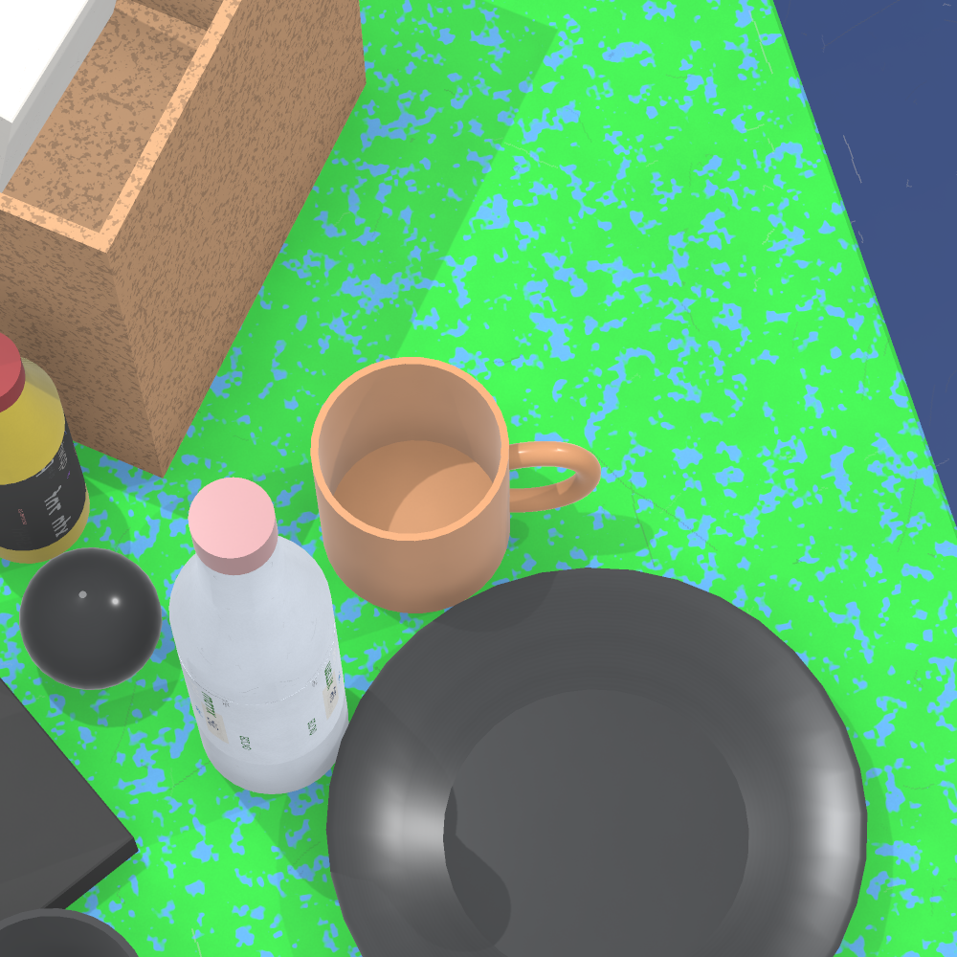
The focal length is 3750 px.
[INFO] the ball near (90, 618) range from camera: 1.47 m
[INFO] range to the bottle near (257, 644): 1.35 m
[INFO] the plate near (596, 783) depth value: 1.49 m
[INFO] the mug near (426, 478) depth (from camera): 1.54 m
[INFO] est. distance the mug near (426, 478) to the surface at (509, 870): 0.17 m
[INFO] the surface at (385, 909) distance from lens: 1.46 m
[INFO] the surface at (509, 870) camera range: 1.48 m
